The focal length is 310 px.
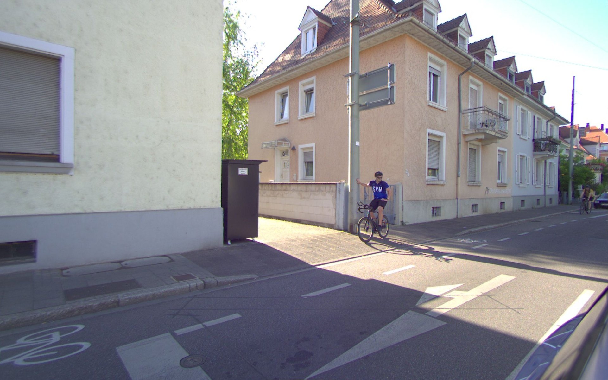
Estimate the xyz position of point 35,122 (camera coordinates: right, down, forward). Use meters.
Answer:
(-4.39, -1.02, 5.22)

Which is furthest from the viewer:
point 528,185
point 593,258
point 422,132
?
point 528,185

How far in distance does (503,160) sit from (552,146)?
268 inches

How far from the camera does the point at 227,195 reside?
7.46m

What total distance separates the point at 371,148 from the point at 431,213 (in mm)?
3663

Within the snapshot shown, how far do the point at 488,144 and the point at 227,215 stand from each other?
1601 centimetres

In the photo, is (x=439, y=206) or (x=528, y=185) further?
(x=528, y=185)

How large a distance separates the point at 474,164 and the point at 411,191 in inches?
261

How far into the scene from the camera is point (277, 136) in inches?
726

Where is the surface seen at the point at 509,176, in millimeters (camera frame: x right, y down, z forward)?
(13088, -576, 19665)

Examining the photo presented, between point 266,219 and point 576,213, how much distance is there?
19.6 meters

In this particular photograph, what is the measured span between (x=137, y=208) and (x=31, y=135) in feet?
6.58

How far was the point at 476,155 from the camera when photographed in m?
17.0

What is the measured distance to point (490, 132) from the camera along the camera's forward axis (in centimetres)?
1574

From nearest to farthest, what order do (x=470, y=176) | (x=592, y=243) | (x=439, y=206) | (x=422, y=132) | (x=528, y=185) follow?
(x=592, y=243) → (x=422, y=132) → (x=439, y=206) → (x=470, y=176) → (x=528, y=185)

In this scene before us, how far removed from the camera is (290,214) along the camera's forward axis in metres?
12.0

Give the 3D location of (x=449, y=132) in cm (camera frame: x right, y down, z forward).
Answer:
(682, -236, 1437)

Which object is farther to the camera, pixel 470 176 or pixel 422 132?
pixel 470 176

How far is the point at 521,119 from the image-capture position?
20878 millimetres

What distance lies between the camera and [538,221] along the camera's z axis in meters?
14.4

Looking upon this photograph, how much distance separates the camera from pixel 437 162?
14.2 m

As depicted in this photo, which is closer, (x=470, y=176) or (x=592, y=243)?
(x=592, y=243)

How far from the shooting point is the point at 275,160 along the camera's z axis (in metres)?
18.6
